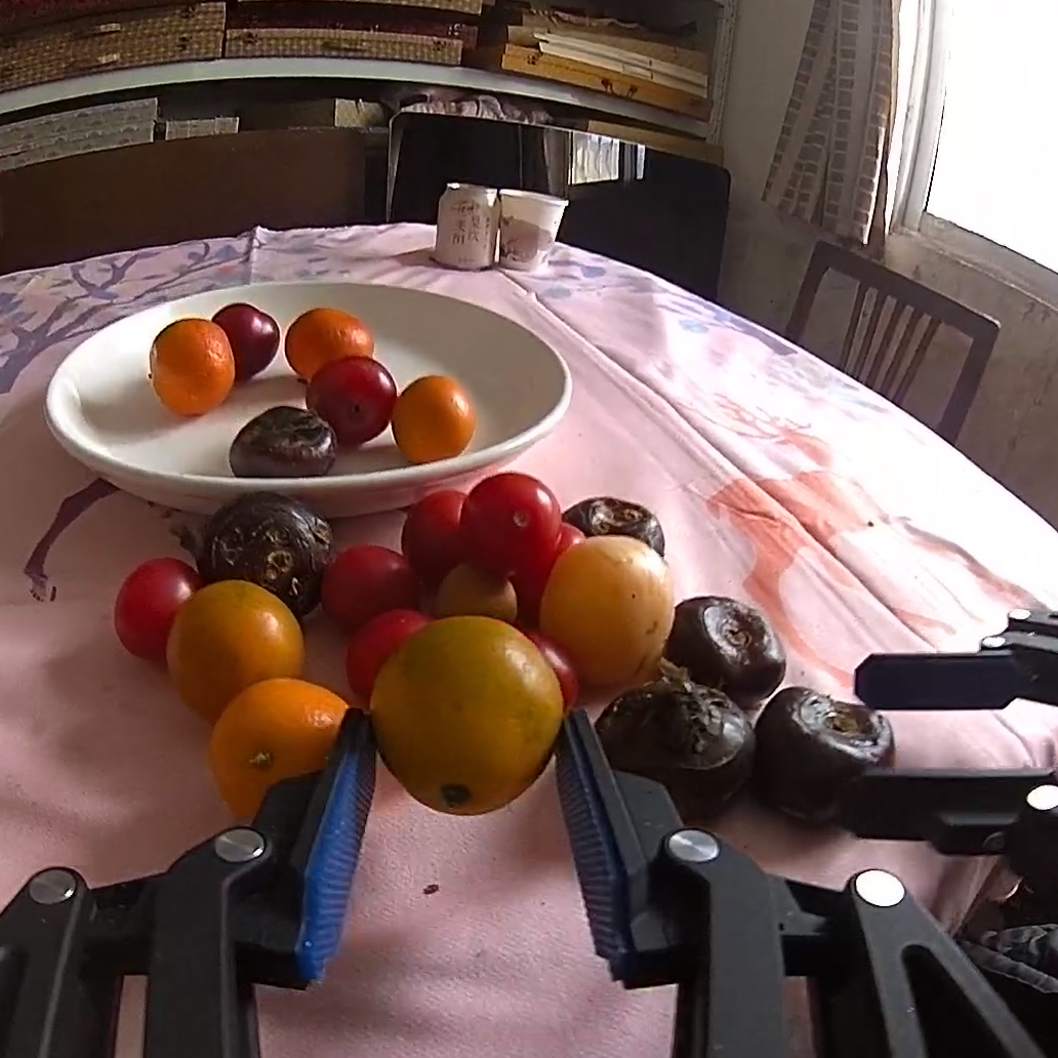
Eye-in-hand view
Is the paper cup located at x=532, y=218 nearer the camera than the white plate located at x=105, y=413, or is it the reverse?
the white plate
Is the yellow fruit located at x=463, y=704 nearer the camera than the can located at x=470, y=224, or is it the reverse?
the yellow fruit
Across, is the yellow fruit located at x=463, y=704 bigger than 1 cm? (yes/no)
yes
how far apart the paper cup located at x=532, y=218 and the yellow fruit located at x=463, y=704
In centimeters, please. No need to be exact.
62 cm
